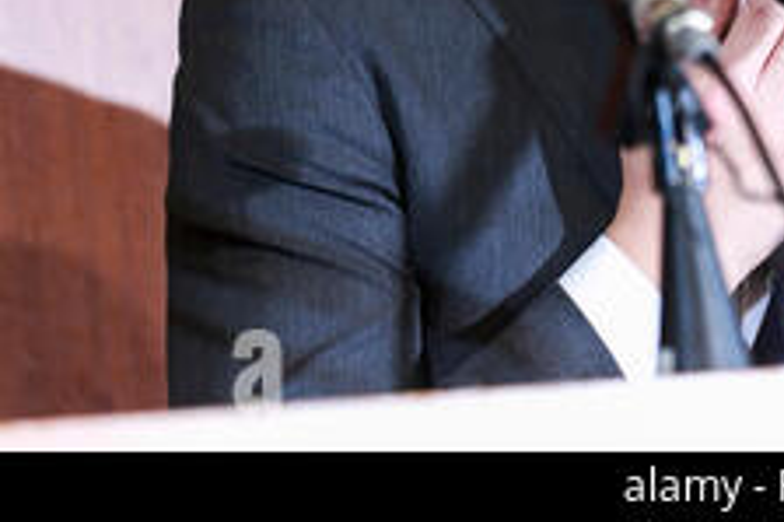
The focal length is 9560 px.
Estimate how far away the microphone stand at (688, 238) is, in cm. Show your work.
Edge pixels: (667, 55), (682, 374)
True span ≈ 13.2 cm
Span in the image = √((682 − 667)² + (374 − 55)²) = 319 px
Depth = focal length × true span / span in the image = 9560 × 13.2 / 319 = 395.6 cm
